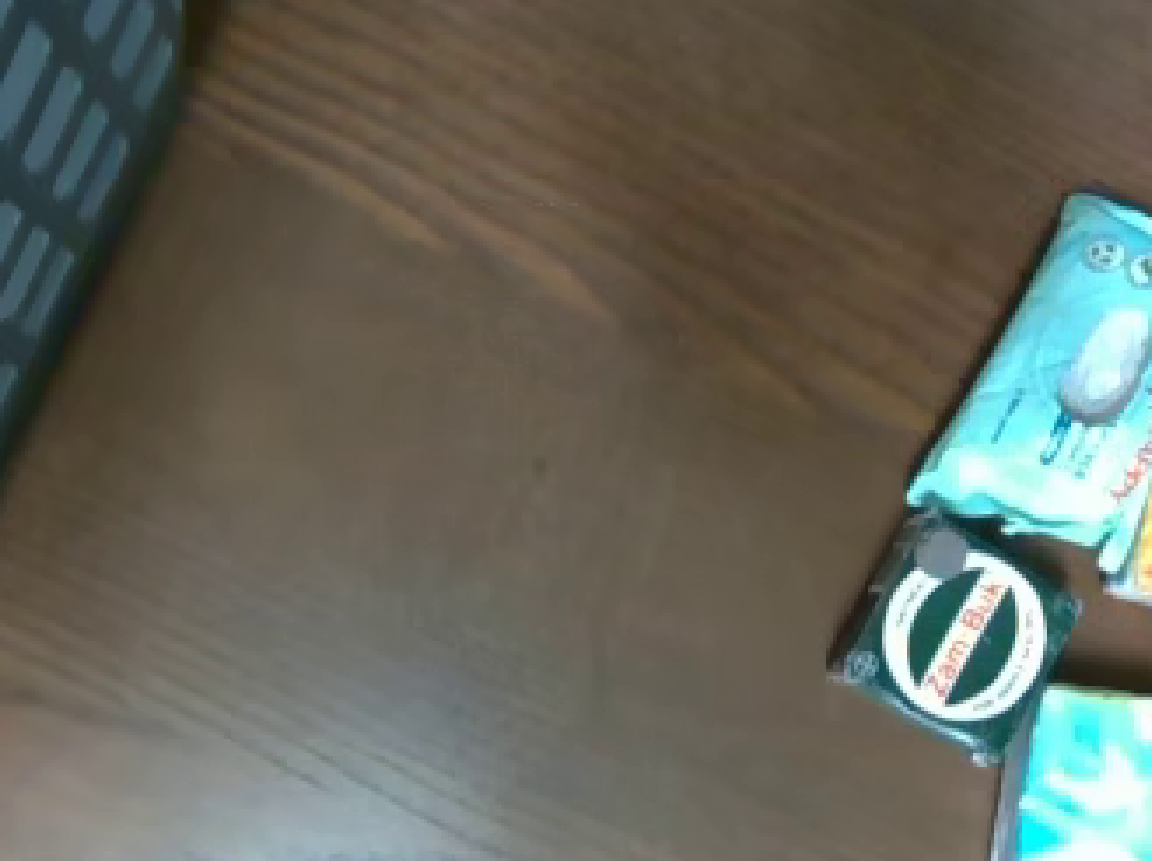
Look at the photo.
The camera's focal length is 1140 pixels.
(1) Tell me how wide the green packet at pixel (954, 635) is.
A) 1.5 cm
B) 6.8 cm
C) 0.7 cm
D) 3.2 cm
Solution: B
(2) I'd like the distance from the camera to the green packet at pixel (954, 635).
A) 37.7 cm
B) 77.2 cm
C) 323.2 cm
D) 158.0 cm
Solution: A
